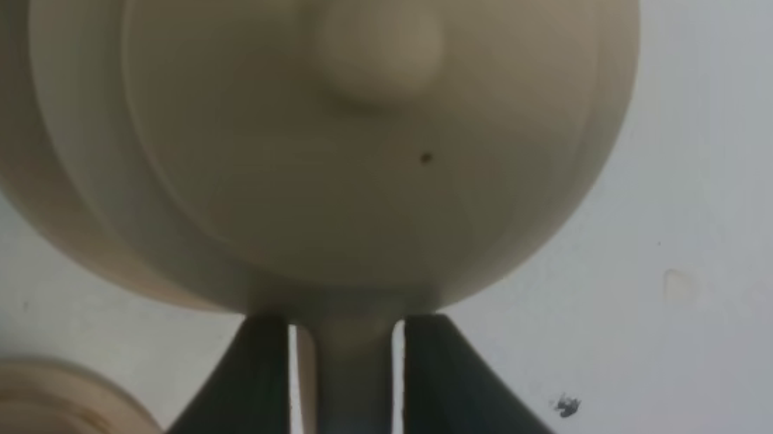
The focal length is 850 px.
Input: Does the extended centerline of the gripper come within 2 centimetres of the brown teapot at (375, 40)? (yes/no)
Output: No
